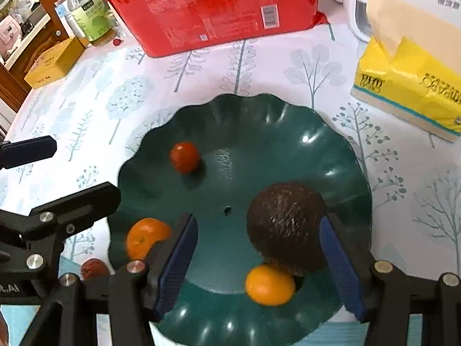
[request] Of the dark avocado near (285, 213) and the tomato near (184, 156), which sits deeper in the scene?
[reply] The tomato
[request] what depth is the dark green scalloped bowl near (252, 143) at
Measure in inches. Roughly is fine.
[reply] 9 in
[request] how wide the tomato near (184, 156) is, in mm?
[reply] 27 mm
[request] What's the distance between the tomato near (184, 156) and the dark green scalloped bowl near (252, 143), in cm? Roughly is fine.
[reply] 7 cm
